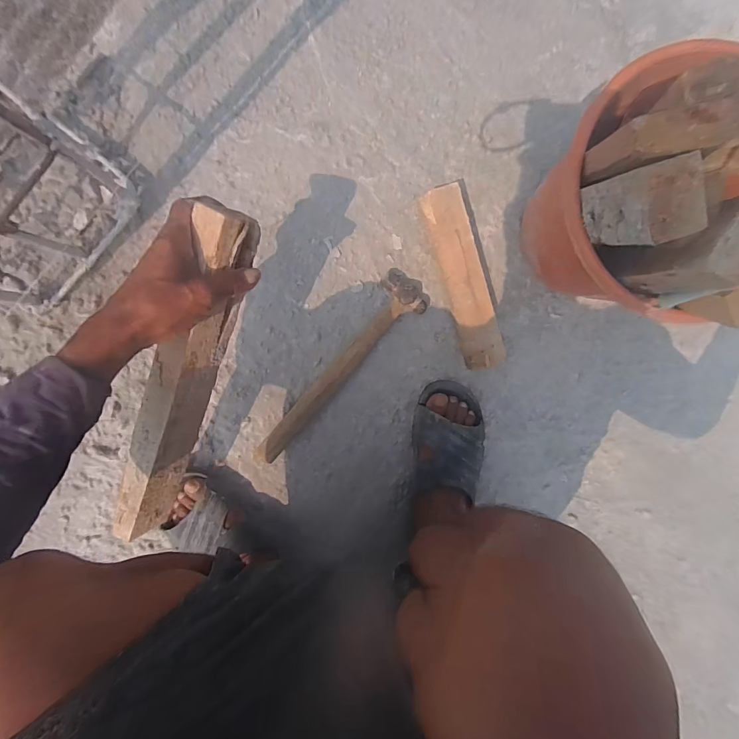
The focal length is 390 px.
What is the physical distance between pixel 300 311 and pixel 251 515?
0.333 metres

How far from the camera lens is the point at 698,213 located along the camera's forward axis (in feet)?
0.900

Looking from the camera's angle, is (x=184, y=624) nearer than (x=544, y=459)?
Yes

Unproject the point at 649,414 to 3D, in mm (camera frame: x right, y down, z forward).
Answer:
(490, 78, 678)

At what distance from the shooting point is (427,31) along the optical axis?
0.590 m

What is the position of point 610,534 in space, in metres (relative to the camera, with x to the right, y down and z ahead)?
(0.418, 0.285, 0.672)

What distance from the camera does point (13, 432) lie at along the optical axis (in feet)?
0.845

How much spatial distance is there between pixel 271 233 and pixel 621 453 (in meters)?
0.676

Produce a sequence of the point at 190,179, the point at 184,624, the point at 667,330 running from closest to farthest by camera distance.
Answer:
1. the point at 184,624
2. the point at 190,179
3. the point at 667,330

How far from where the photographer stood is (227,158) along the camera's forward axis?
0.568 m

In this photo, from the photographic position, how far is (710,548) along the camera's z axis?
0.689 meters

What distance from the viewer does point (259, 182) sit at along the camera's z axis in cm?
56.8

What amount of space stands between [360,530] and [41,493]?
17.42 inches

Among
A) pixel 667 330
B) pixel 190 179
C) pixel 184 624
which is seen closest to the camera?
pixel 184 624

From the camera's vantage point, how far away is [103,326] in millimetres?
289

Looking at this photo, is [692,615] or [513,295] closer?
[513,295]

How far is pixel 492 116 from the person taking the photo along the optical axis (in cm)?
59.3

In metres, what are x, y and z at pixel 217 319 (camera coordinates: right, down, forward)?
(-0.153, -0.050, 0.389)

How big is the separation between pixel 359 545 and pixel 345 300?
1.276 ft

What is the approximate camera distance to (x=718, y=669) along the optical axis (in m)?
0.715

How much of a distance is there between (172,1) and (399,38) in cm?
32.3

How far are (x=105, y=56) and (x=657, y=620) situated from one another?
4.141 feet
